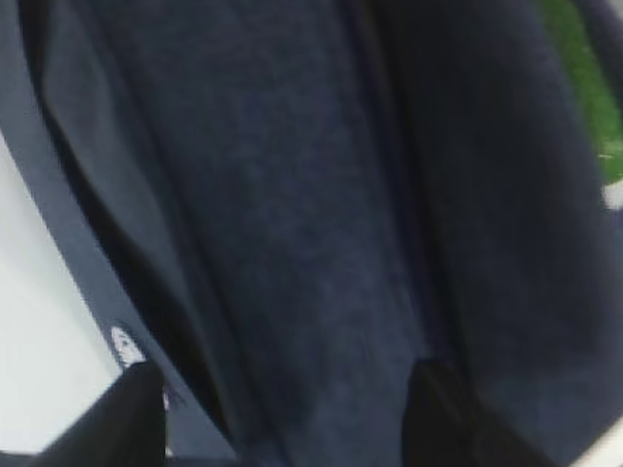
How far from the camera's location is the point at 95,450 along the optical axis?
3.41 inches

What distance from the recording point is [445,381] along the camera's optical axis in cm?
10.9

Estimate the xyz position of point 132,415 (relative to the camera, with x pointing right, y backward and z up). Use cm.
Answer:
(-2.5, -9.5, -2.5)

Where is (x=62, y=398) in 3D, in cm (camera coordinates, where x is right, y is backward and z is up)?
(-10.8, -29.7, -7.2)

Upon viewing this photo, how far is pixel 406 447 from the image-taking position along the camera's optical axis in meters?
0.12

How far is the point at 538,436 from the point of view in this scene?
153 mm

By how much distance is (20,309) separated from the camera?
0.964ft

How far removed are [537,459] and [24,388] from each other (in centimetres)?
25.6

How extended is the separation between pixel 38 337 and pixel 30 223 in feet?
0.16

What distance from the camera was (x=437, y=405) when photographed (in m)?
0.10

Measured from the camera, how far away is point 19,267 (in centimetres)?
29.5

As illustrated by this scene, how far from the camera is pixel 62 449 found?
0.09 metres
